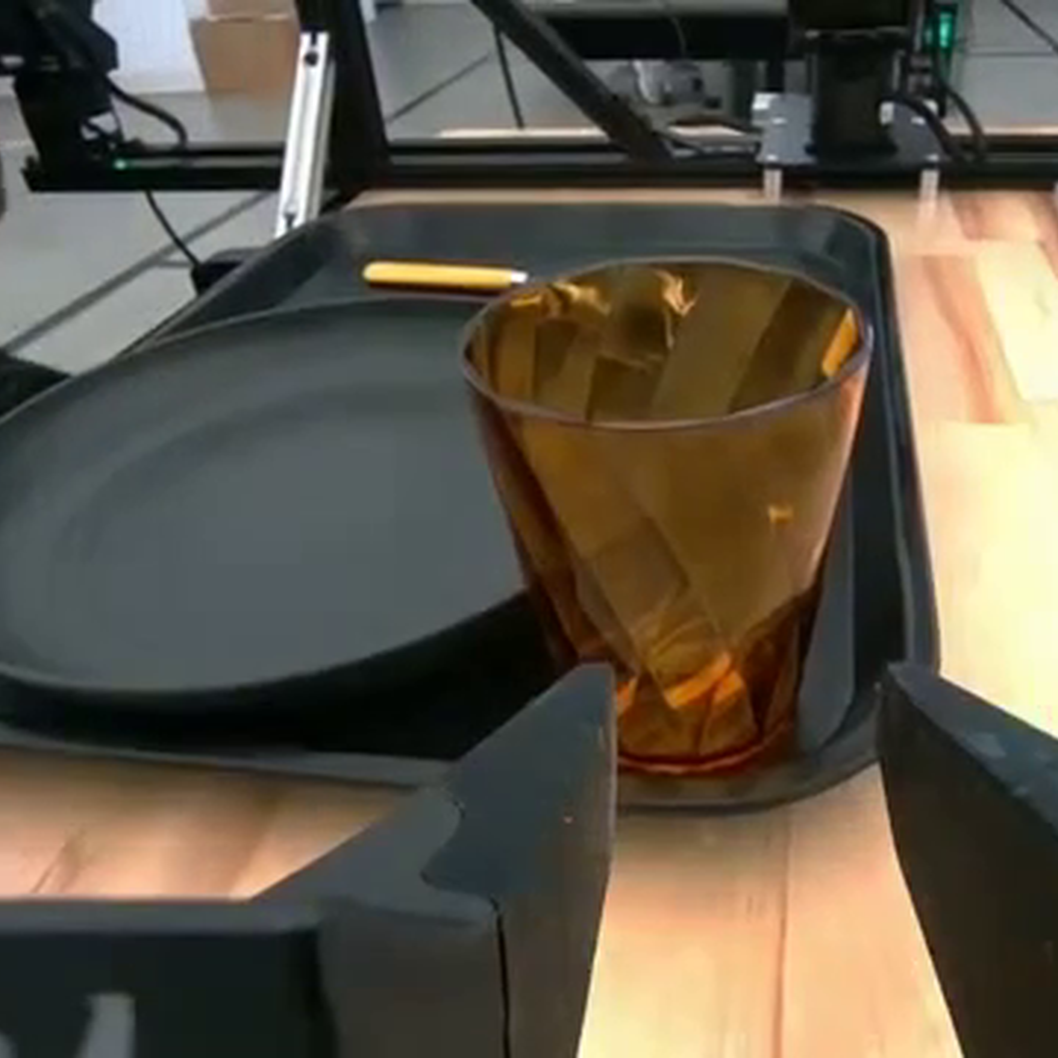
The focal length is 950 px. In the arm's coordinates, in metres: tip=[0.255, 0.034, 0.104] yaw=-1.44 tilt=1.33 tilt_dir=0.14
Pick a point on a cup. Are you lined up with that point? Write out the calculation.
Cup: pixel (668, 501)
Spot straight below the gripper: below the picture
Error right in the picture ≈ -0.011 m
Error up in the picture ≈ 0.078 m
Picture right, in the arm's axes = (cos(yaw), sin(yaw)) = (cos(-1.44), sin(-1.44)) = (0.130, -0.991)
Picture up, in the arm's axes = (-sin(yaw), cos(yaw)) = (0.991, 0.130)
Move = error right * picture right + error up * picture up = -0.011 * (0.130, -0.991) + 0.078 * (0.991, 0.130) = (0.076, 0.021) m
Target = tip + move = (0.255, 0.034) + (0.076, 0.021) = (0.331, 0.055) m
Length of the move = sqrt(0.076^2 + 0.021^2) = 0.079 m
Lined up (within 0.02 m)? 0.079 >= 0.02, so no
